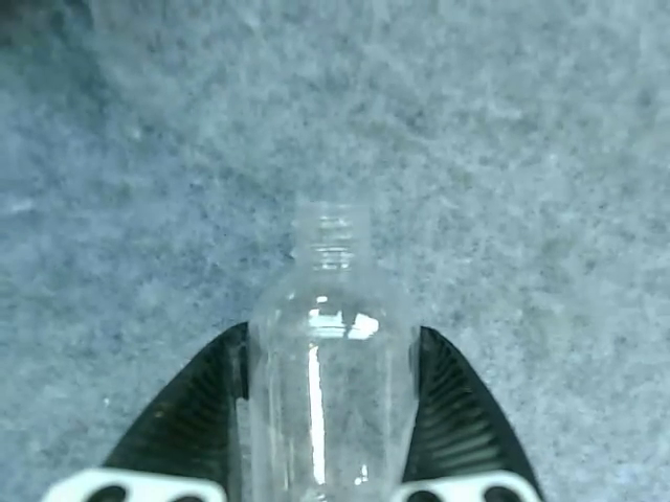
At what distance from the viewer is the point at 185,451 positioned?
3.34 inches

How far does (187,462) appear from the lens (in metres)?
0.083

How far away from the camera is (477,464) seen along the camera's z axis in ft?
0.273

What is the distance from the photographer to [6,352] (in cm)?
13.5
